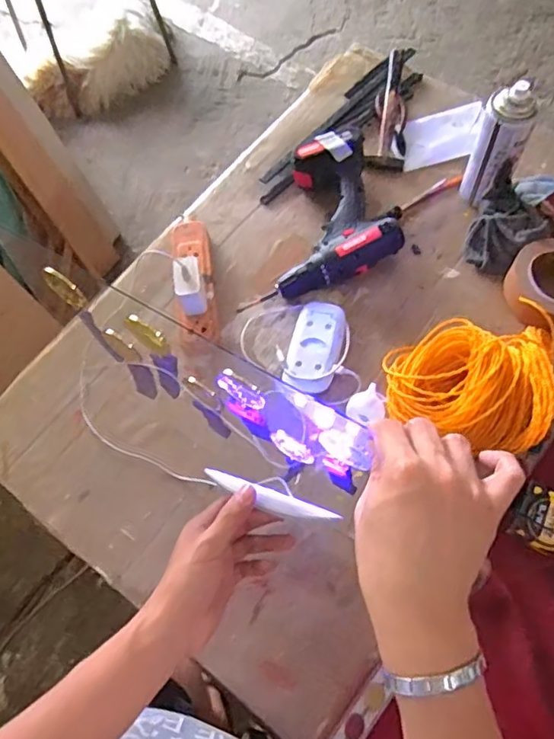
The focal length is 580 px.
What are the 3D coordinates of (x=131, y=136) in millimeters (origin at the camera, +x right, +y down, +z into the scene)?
(-489, -780, 1934)

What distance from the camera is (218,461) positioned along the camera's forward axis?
0.746 metres

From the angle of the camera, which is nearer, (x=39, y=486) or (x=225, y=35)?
(x=39, y=486)

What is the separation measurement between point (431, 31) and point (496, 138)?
172.4cm

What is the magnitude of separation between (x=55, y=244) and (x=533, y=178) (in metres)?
1.186

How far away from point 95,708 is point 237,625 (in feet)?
0.842

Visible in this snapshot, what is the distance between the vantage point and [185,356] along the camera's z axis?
2.517 feet

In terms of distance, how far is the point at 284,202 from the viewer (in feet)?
2.851

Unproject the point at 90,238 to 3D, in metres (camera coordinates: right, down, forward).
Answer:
(-0.520, -0.365, 1.611)

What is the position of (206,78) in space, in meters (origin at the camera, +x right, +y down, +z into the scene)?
(-0.251, -1.033, 2.050)

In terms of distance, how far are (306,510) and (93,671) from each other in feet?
0.625

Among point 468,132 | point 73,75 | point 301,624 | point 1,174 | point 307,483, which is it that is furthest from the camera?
point 73,75

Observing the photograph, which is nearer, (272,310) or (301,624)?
(301,624)

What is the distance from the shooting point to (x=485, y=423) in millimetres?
662

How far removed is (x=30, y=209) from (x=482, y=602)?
1.336m

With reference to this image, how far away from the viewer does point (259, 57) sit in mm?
2103

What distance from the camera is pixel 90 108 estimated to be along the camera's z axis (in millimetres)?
1950

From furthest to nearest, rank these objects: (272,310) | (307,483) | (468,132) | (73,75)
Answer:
(73,75) > (468,132) > (272,310) > (307,483)

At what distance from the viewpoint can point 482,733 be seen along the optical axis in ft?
1.042

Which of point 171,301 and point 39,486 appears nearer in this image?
point 39,486

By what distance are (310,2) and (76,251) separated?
1.428 metres

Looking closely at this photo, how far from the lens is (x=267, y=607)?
64.0 cm

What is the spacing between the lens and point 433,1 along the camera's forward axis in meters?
2.244
